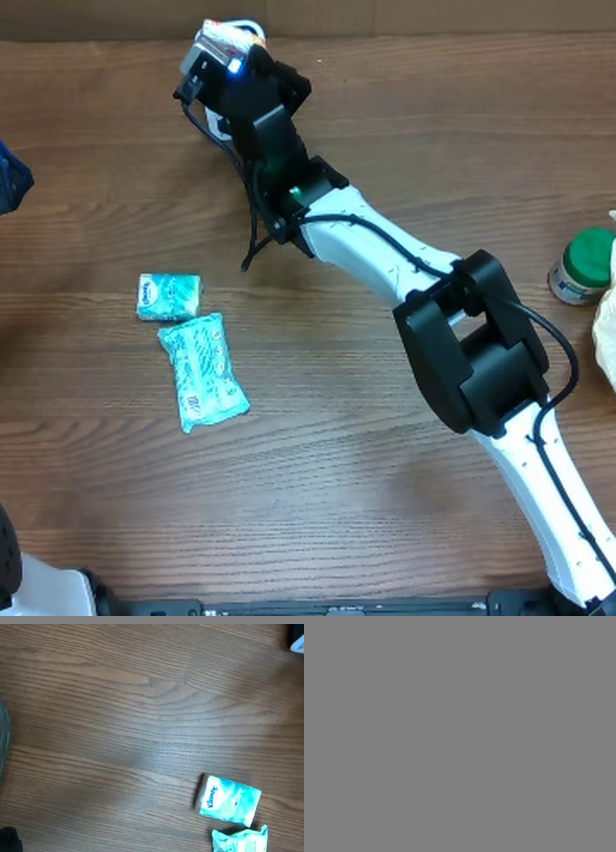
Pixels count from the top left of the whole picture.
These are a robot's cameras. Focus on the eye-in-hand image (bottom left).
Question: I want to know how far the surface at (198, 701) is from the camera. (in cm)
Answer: 37 centimeters

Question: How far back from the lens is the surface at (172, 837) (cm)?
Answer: 36 centimeters

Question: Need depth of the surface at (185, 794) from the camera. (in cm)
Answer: 36 centimeters

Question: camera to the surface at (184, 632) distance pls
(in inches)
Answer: 15 inches

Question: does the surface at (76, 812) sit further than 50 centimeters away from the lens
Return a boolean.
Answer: False

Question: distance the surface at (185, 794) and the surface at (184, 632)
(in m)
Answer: 0.22 meters

